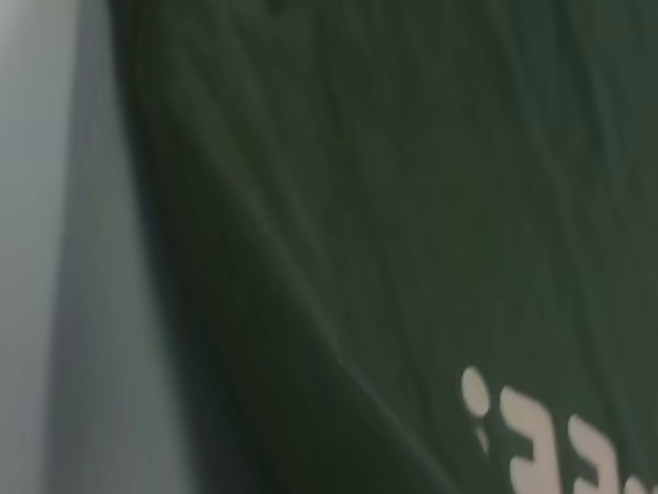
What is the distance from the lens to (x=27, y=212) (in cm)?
22.3

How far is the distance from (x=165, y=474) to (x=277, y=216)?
6.8 centimetres

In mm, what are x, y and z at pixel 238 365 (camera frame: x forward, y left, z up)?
(248, 18, -24)

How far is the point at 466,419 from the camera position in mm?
329

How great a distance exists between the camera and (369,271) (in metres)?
0.310

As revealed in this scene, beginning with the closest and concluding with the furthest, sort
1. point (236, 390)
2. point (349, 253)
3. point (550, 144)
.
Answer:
point (236, 390) → point (349, 253) → point (550, 144)

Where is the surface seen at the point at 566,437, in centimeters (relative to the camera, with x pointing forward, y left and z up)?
(37.9, -7.2, -5.7)

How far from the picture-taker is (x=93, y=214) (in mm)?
236

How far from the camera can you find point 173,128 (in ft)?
0.824

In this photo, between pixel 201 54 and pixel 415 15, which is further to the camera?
pixel 415 15

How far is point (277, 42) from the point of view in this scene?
1.003ft

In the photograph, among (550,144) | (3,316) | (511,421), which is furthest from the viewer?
(550,144)

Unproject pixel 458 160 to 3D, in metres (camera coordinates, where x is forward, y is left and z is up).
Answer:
(0.372, -0.039, 0.026)

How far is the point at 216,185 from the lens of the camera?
0.831 ft

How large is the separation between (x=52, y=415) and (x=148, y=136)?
64mm

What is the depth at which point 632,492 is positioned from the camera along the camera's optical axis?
1.338 ft

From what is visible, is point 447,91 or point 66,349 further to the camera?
point 447,91

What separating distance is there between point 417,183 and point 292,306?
0.106m

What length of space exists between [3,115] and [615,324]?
26.9cm

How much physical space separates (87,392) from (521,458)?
163 millimetres

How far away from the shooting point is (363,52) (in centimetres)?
34.3

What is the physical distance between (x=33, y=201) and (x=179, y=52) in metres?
0.053

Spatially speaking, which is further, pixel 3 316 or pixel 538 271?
pixel 538 271
